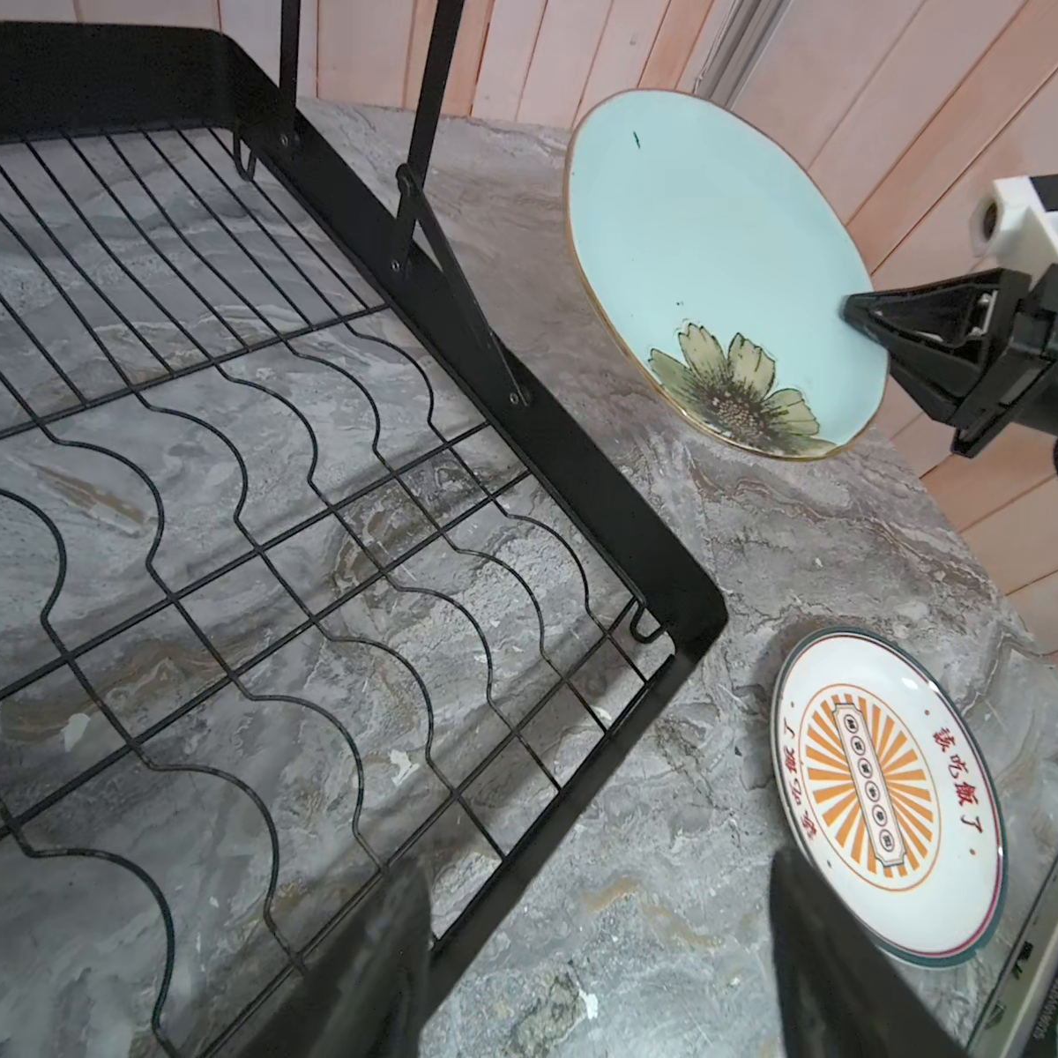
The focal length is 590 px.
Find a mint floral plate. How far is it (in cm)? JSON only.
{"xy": [722, 265], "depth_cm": 31.4}
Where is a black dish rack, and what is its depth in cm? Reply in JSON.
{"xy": [621, 512], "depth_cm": 31.0}
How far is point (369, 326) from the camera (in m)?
0.359
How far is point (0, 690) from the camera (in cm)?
21.4
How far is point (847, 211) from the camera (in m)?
0.613
